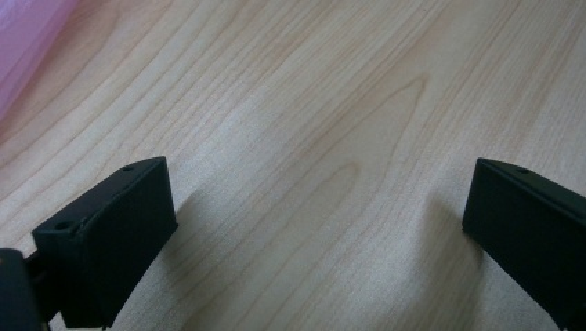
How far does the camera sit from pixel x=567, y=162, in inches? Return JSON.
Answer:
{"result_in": 4.1}
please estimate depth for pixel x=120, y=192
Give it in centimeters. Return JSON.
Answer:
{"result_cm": 6.6}
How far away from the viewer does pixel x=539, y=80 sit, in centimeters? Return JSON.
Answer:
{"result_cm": 12.0}
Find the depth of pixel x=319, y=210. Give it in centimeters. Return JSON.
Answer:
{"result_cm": 9.8}
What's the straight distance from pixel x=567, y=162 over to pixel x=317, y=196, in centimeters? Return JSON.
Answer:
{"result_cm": 9.0}
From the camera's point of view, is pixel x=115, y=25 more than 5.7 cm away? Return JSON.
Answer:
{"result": true}
